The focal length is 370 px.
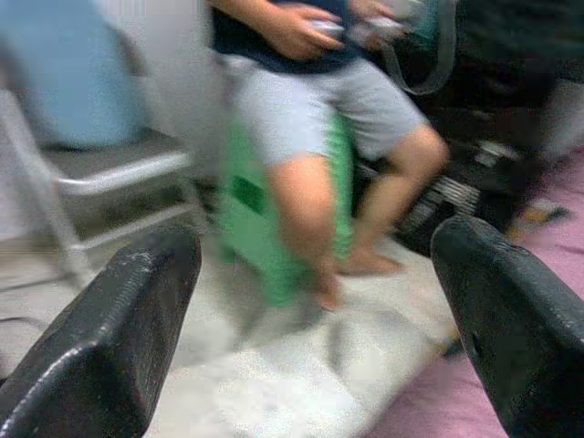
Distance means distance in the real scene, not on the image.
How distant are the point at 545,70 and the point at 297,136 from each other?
693 millimetres

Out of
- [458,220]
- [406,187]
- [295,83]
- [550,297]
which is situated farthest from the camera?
[406,187]

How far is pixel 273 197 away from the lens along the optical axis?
2.539 feet

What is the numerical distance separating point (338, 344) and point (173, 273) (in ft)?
3.214

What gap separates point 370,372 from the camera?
0.932 m

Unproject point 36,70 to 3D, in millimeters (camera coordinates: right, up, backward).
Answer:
(-658, 380, -952)

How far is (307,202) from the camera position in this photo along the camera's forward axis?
0.728 m

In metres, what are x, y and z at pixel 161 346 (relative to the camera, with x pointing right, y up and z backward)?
(-0.027, -0.026, -0.076)

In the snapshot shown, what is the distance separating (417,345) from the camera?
1.003m

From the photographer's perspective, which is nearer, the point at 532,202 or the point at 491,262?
the point at 491,262

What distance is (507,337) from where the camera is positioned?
7.0cm

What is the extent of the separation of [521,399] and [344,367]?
941 mm

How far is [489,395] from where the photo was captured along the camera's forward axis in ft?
0.256

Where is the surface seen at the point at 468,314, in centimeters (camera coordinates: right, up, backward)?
(4.0, -2.2, -8.4)

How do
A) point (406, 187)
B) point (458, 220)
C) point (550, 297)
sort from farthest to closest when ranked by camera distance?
point (406, 187) > point (458, 220) > point (550, 297)

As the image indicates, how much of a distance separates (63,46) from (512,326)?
122.3 cm

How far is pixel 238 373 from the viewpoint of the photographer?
0.910m

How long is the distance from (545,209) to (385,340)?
51.3cm

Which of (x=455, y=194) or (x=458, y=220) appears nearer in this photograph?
(x=458, y=220)

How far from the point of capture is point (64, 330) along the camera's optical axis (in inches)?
2.27

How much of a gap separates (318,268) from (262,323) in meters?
0.217

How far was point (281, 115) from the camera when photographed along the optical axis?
77.3 centimetres

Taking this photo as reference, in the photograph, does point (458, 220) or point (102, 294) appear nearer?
point (102, 294)
